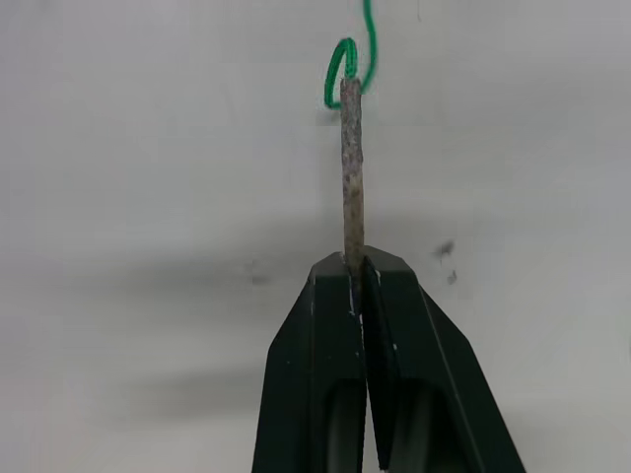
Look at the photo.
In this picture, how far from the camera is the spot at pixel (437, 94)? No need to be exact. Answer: Its depth is about 5 in.
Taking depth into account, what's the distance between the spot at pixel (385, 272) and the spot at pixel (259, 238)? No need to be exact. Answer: About 2 in.
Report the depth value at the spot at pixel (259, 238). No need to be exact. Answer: It's 5 in away.
